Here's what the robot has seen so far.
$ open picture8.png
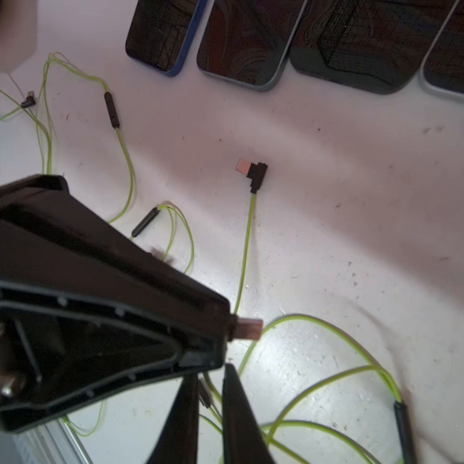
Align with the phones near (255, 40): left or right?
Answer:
Right
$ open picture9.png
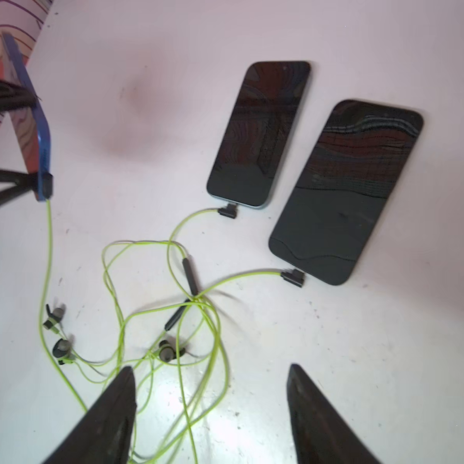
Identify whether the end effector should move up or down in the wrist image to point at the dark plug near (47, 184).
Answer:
Up
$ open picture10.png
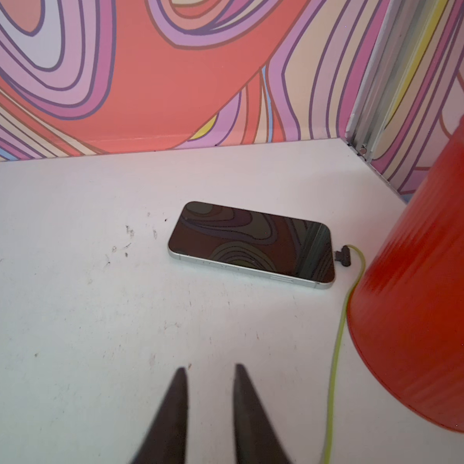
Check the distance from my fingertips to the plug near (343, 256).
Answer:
18.4 centimetres
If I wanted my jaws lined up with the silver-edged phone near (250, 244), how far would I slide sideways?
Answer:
3.4 centimetres right
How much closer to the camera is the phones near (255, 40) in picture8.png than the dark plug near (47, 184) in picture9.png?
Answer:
3.0 centimetres
